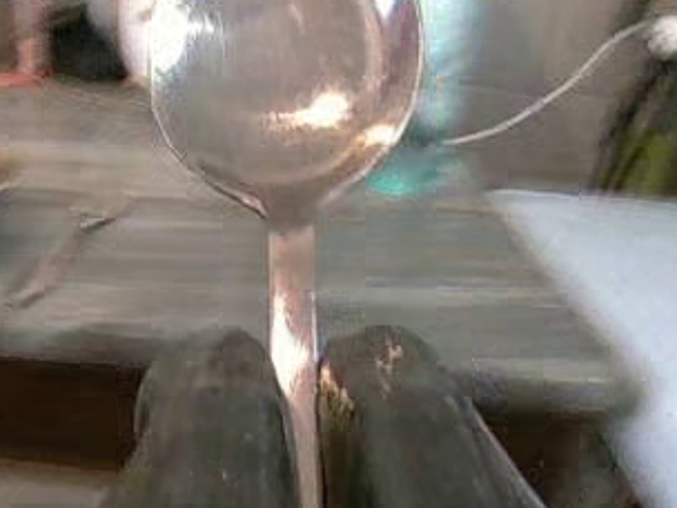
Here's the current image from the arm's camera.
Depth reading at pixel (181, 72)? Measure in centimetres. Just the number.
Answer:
12.3
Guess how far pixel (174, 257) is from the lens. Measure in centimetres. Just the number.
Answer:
46.9
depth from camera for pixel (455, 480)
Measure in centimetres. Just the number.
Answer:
6.8
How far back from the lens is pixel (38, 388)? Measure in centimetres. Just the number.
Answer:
38.6
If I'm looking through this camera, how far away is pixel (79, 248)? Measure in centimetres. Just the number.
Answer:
46.1
